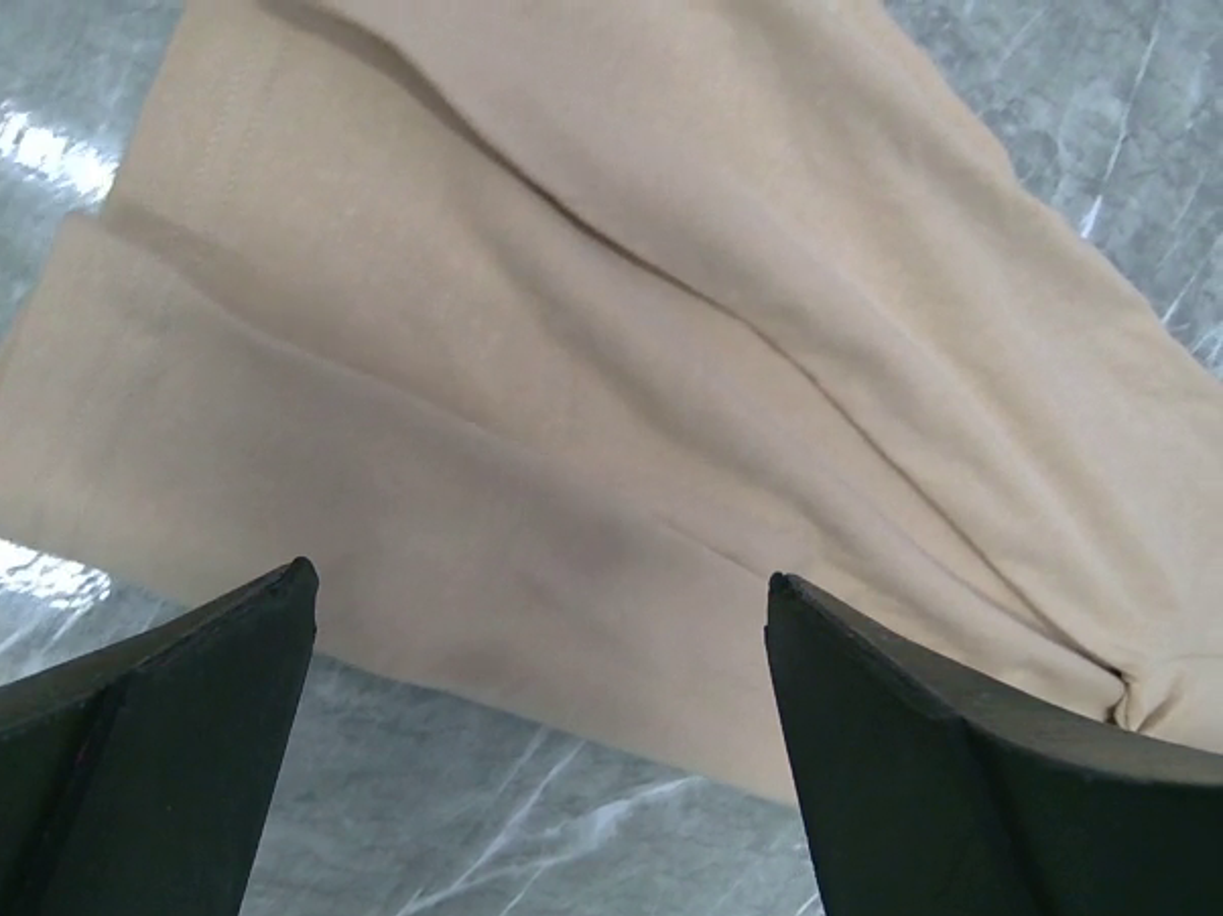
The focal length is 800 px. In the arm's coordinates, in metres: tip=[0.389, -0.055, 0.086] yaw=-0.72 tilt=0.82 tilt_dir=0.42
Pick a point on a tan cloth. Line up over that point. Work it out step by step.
Tan cloth: at (580, 323)
Going straight down, the gripper lands at: (438, 519)
Offset right in the image: about 0.040 m
Offset up in the image: about 0.053 m
Image right, in the arm's axes = (cos(yaw), sin(yaw)) = (cos(-0.72), sin(-0.72)) = (0.752, -0.659)
Image up, in the arm's axes = (-sin(yaw), cos(yaw)) = (0.659, 0.752)
Move = offset right * image right + offset up * image up = 0.040 * (0.752, -0.659) + 0.053 * (0.659, 0.752) = (0.065, 0.013) m
Target = tip + move = (0.389, -0.055) + (0.065, 0.013) = (0.454, -0.042) m
Distance to move = sqrt(0.065^2 + 0.013^2) = 0.066 m
Lined up to begin with (within 0.02 m)? 0.066 >= 0.02, so no
